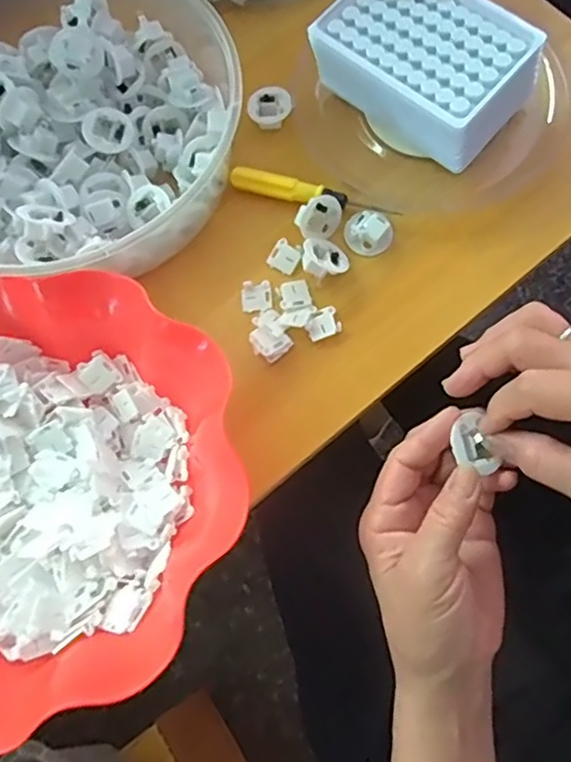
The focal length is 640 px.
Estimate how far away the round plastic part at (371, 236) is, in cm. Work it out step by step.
Edge pixels: (343, 233), (394, 233)
Actual size parallel to the image plane ≈ 3.4 cm
Apparent size = 394 - 343 = 51 px
Distance from the camera = focal length * actual size / apparent size = 640 * 3.4 / 51 = 42.7 cm
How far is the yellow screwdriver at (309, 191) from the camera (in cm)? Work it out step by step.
Edge pixels: (230, 173), (398, 215)
Actual size parallel to the image plane ≈ 12.0 cm
Apparent size = sqrt((398 - 230)^2 + (215 - 173)^2) = 173 px
Distance from the camera = focal length * actual size / apparent size = 640 * 12.0 / 173 = 44.4 cm
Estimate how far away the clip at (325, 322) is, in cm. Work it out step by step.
Edge pixels: (305, 330), (338, 317)
Actual size parallel to the image plane ≈ 2.3 cm
Apparent size = sqrt((338 - 305)^2 + (330 - 317)^2) = 35 px
Distance from the camera = focal length * actual size / apparent size = 640 * 2.3 / 35 = 42.1 cm
